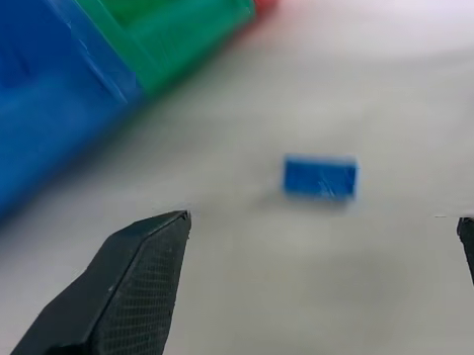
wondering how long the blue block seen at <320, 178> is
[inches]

1.3

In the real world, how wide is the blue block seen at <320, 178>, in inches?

0.7

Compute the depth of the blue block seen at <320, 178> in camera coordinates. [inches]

7.1

